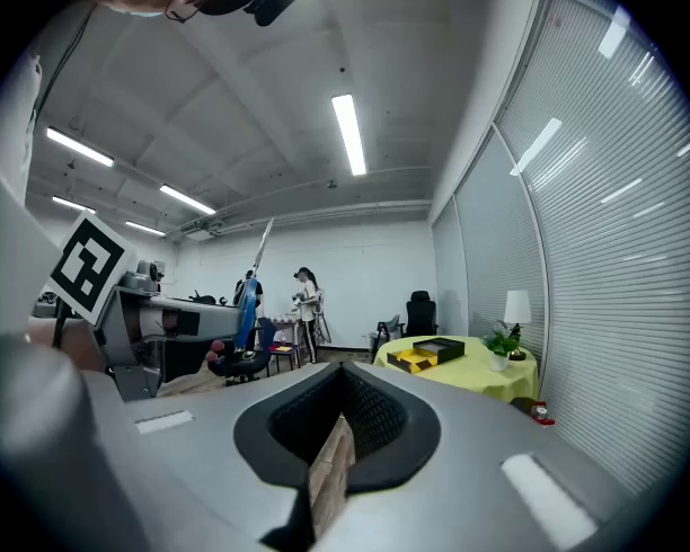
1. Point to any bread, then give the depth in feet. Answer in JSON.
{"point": null, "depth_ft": null}
2. Does this frame include the container? Answer in JSON.
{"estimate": true}
